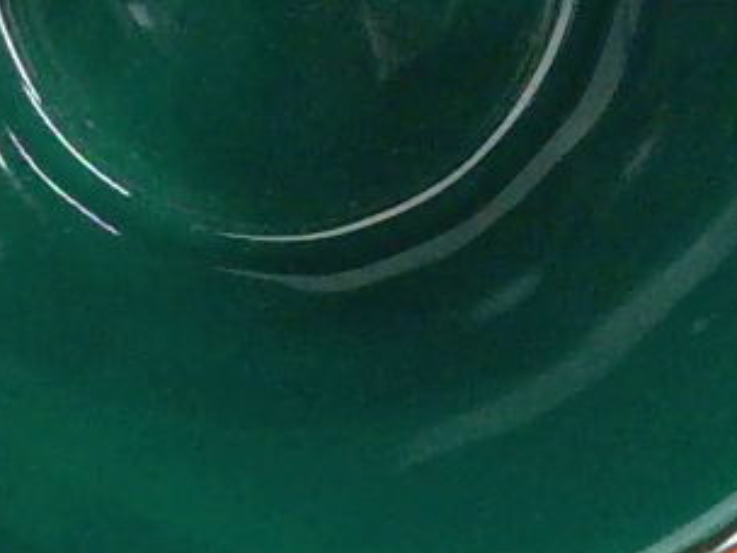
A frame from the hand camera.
Tell me by how much the surface at (335,323) is farther from the camera than the surface at (110,445). Answer in centimetres.
=> around 2.7 centimetres
Tell me by how much the surface at (503,49) is farther from the camera than the surface at (49,435). Answer in centimetres.
=> around 4.3 centimetres
please estimate depth for the surface at (69,180)
Answer in centimetres.
=> around 13.8 centimetres
In three-dimensional space, how far apart are the surface at (335,323) and the surface at (98,202), in centimetres?
=> around 3.7 centimetres
